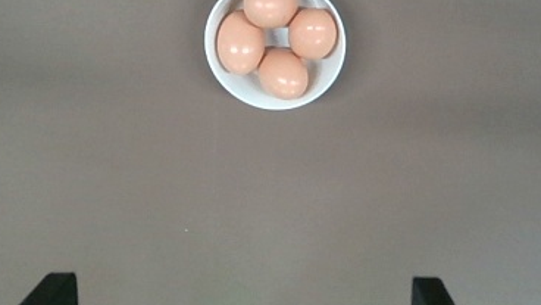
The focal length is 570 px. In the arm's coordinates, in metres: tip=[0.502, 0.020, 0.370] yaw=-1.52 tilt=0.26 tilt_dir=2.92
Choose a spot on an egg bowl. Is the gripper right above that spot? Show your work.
Egg bowl: pixel (246, 87)
Spot straight below the gripper: (297, 8)
Offset right in the picture: about -0.047 m
Offset up in the picture: about -0.072 m
Picture right, in the arm's axes = (cos(yaw), sin(yaw)) = (cos(-1.52), sin(-1.52)) = (0.051, -0.999)
Picture up, in the arm's axes = (-sin(yaw), cos(yaw)) = (0.999, 0.051)
Move = offset right * picture right + offset up * picture up = -0.047 * (0.051, -0.999) + (-0.072) * (0.999, 0.051) = (-0.074, 0.043) m
Goal = tip + move = (0.502, 0.020) + (-0.074, 0.043) = (0.428, 0.063) m
Length of the move = sqrt((-0.074)^2 + 0.043^2) = 0.086 m
Lined up (within 0.02 m)? 0.086 >= 0.02, so no
